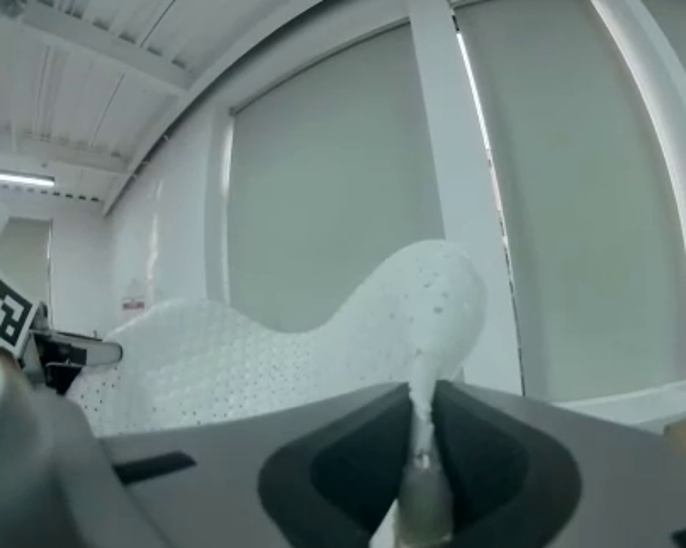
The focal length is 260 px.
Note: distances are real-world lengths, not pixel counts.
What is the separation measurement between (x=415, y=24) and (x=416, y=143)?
2.354 feet

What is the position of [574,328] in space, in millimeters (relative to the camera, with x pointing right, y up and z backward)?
(885, -238, -731)

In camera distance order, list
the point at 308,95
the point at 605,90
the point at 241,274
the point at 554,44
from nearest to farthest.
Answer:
1. the point at 605,90
2. the point at 554,44
3. the point at 308,95
4. the point at 241,274

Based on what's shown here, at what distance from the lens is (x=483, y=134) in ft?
2.648

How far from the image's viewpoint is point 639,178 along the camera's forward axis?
537 millimetres

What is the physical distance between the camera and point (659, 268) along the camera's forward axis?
508mm

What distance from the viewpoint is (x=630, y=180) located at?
1.843 ft

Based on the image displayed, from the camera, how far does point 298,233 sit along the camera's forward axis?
1.490m

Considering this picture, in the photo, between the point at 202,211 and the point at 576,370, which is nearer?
the point at 576,370

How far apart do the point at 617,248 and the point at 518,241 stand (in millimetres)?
418

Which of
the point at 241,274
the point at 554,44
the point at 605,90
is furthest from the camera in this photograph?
the point at 241,274

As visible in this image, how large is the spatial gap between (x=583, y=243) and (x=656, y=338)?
52.9 centimetres

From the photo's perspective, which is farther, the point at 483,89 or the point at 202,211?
the point at 202,211

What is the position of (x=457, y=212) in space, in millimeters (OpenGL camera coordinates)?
(419, 230, -871)

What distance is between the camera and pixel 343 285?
1.312 m

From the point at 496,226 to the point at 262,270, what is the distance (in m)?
1.374

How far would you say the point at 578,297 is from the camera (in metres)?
0.722

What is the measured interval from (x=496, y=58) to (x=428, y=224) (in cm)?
92.4

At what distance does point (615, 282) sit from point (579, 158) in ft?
1.783

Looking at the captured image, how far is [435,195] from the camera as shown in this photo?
1030 millimetres

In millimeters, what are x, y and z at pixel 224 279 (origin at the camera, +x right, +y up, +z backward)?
(-848, -41, -1879)

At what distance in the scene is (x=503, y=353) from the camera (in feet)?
2.510

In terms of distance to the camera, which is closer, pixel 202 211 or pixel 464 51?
pixel 464 51
